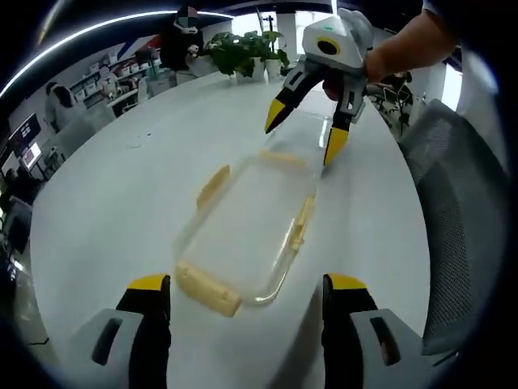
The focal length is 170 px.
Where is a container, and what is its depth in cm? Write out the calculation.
Position in the image: (236, 250)
Opposite edges: (196, 204), (296, 254)
Apparent span = sqrt((296 - 196)^2 + (254 - 204)^2) = 112 px
True span ≈ 10.8 cm
Distance from the camera = focal length * true span / apparent span = 170 * 10.8 / 112 = 16.4 cm
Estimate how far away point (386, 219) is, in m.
0.164
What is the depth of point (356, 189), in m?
0.199
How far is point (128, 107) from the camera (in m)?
2.306
